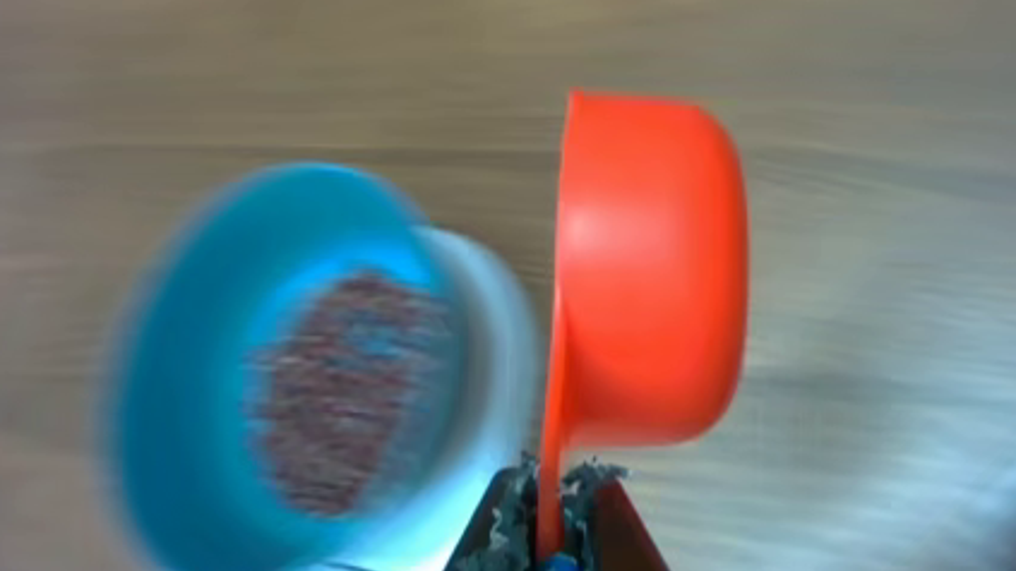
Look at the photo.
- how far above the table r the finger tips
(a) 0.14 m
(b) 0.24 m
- (b)
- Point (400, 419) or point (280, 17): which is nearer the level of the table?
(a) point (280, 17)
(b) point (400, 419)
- (a)
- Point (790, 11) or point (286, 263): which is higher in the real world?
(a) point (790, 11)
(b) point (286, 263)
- (b)
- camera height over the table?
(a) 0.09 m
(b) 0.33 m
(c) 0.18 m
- (b)
